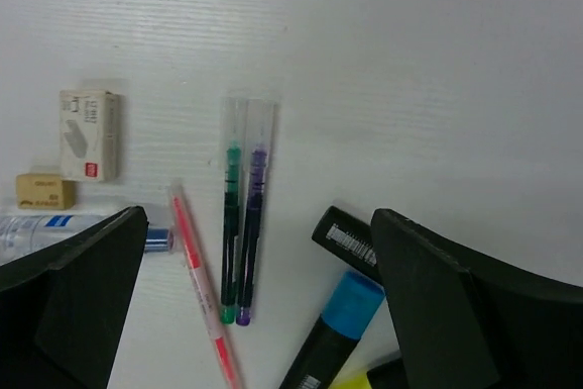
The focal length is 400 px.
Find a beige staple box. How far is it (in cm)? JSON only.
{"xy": [39, 190], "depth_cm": 24.8}
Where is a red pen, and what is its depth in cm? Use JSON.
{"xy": [203, 288], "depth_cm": 25.1}
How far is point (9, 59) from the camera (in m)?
0.252
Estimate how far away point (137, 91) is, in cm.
24.4
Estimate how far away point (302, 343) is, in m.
0.252
